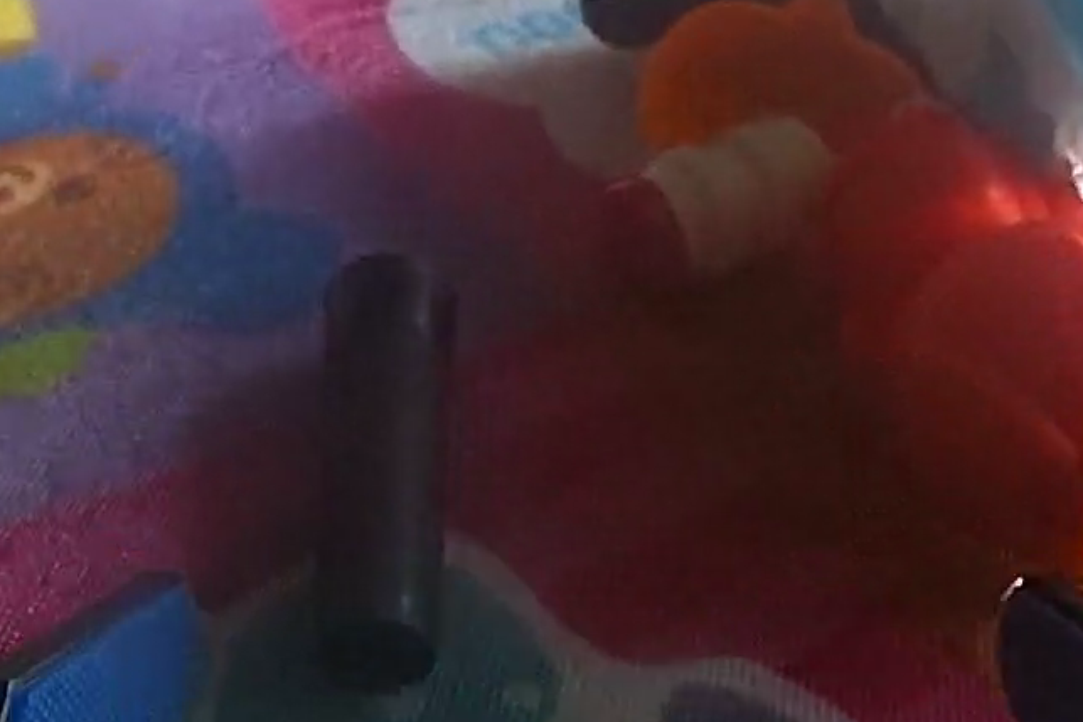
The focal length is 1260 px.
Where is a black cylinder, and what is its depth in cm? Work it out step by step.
Location: (388, 310)
Edge pixels: (322, 471), (443, 476)
Size in pixels = √((443 − 322)² + (476 − 471)²) = 121 px
Real size ≈ 1.8 cm
Depth = focal length × real size / size in pixels = 1260 × 1.8 / 121 = 18.7 cm
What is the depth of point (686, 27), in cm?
24.8
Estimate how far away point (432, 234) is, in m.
0.26
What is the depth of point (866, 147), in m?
0.21
